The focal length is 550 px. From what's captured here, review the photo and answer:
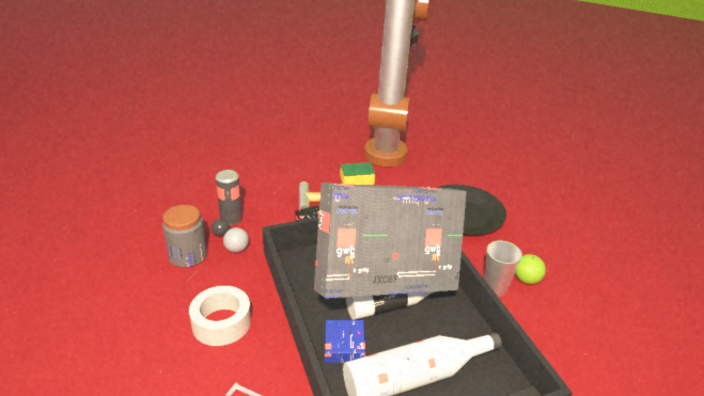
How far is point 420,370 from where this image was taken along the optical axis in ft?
3.191

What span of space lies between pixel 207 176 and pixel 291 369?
70.1 centimetres

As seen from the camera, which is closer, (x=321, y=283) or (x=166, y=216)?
(x=321, y=283)

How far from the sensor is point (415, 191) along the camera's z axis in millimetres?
1061

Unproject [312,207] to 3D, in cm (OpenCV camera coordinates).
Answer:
(-9.9, 2.4, 141.1)

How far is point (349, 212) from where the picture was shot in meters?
1.008

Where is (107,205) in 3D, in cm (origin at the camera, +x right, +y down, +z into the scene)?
(-61.3, 1.8, 143.7)

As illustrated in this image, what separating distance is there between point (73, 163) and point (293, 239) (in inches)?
28.39

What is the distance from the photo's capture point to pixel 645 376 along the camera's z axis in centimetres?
105.2

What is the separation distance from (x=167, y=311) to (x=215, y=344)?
0.469 ft

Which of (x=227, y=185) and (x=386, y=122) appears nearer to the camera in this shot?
(x=227, y=185)

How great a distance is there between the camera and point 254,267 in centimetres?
126.9

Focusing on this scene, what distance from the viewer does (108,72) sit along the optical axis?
210.3 centimetres

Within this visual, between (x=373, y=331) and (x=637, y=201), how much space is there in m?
0.921

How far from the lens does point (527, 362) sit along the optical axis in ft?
3.366

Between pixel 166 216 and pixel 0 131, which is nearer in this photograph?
pixel 166 216

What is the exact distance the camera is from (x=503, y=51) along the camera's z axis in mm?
2504
